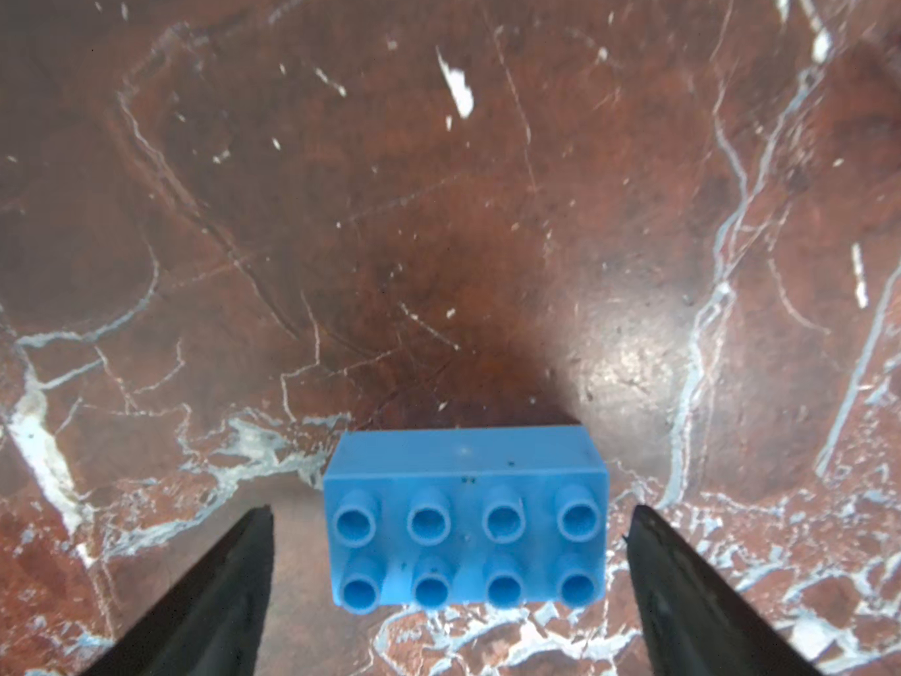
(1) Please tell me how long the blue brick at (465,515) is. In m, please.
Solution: Roughly 0.059 metres
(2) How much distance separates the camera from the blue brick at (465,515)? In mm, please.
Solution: Roughly 99 millimetres
